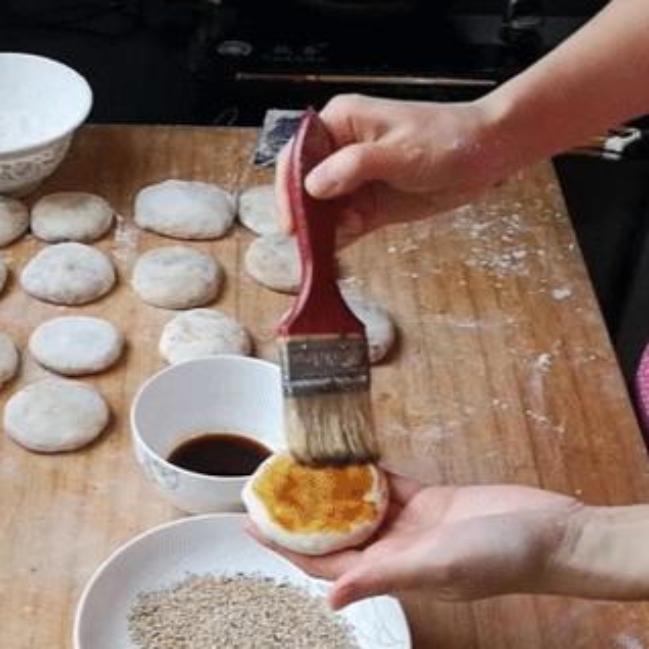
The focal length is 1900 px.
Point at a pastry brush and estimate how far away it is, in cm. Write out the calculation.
Location: (323, 327)
Edge pixels: (307, 111), (335, 462)
Span in the image = sqrt((335 - 307)^2 + (462 - 111)^2) = 352 px
Physical span: about 19.4 cm
Distance from the camera = focal length * physical span / span in the image = 1900 * 19.4 / 352 = 104.7 cm
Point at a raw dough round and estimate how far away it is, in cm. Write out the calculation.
Location: (315, 505)
Edge pixels: (241, 498), (386, 507)
Span in the image = sqrt((386 - 241)^2 + (507 - 498)^2) = 145 px
Physical span: about 8.1 cm
Distance from the camera = focal length * physical span / span in the image = 1900 * 8.1 / 145 = 106.1 cm
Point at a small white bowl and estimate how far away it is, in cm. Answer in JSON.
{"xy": [221, 556], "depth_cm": 112.9}
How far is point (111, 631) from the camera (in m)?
1.08
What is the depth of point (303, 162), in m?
1.06
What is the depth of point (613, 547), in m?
0.99
